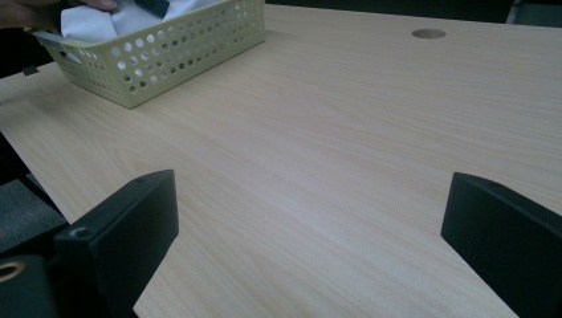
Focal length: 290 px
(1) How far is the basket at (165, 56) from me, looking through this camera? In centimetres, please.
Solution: Estimated at 36.7 cm.
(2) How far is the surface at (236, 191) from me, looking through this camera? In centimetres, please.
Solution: Estimated at 23.2 cm.
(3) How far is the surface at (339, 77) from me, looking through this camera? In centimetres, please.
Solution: Estimated at 36.8 cm.
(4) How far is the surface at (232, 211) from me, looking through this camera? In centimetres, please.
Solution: Estimated at 21.6 cm.
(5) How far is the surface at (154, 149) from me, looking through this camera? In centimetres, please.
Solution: Estimated at 29.2 cm.
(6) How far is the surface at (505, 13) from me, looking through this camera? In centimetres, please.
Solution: Estimated at 158.5 cm.
